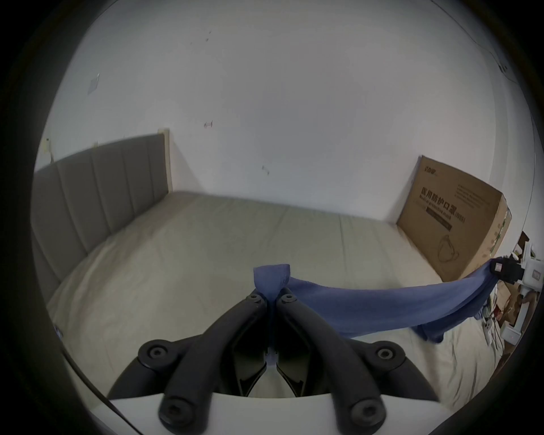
the spot at x=165, y=218 z distance from camera = 598 mm
depth of the spot at x=144, y=130 = 711 mm
lens-to-spot at x=377, y=229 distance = 767 mm
the spot at x=377, y=229 ↔ the spot at x=210, y=209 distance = 876 mm
